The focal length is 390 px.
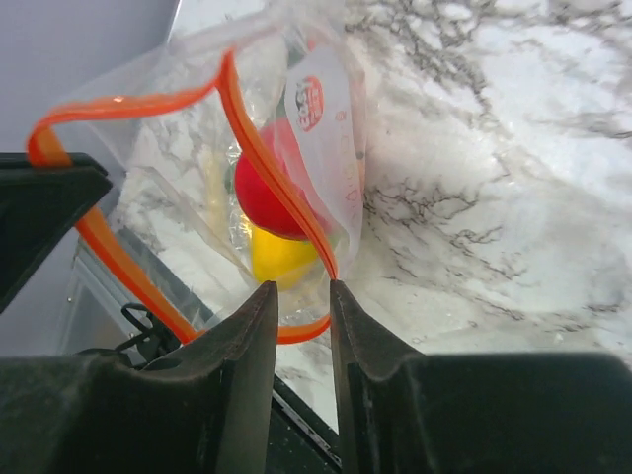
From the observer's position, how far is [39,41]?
403 mm

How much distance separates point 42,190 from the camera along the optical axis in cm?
14.9

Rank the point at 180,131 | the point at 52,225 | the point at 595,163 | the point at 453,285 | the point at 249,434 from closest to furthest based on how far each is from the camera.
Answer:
1. the point at 249,434
2. the point at 52,225
3. the point at 595,163
4. the point at 453,285
5. the point at 180,131

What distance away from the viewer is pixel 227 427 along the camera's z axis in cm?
6.8

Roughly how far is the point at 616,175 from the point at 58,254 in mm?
641

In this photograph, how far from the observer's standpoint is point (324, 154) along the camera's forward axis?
19.5cm

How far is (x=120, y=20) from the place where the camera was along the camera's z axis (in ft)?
1.465

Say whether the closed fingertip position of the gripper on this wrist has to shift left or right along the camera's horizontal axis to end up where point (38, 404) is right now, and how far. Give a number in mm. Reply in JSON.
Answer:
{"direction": "left", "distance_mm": 17}

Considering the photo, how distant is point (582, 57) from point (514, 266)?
0.134m

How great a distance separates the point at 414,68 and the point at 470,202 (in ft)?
0.362

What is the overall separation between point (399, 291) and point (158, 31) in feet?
1.443

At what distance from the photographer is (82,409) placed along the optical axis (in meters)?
0.033

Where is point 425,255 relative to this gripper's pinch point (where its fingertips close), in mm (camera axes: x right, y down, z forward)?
(85, -8, 138)

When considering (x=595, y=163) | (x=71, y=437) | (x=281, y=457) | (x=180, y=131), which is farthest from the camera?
(x=180, y=131)

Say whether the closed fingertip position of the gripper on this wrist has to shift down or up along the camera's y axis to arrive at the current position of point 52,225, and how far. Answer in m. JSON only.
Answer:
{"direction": "up", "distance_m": 0.025}

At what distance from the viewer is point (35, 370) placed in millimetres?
34

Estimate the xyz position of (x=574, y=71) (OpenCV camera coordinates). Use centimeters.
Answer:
(15.7, -10.3, 23.5)

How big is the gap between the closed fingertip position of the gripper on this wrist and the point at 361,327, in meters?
0.055

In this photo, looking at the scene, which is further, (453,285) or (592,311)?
(453,285)

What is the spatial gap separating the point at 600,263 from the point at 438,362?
252 mm

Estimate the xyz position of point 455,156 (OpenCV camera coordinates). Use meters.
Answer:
(0.097, -0.059, 0.274)

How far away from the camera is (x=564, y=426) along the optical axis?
0.099 feet

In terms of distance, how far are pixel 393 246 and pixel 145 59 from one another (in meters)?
0.366

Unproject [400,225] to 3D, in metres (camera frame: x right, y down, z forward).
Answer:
(0.063, -0.010, 0.298)

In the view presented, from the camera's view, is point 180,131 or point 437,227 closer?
point 437,227

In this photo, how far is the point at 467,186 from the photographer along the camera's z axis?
27.0 cm

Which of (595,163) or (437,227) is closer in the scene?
(595,163)
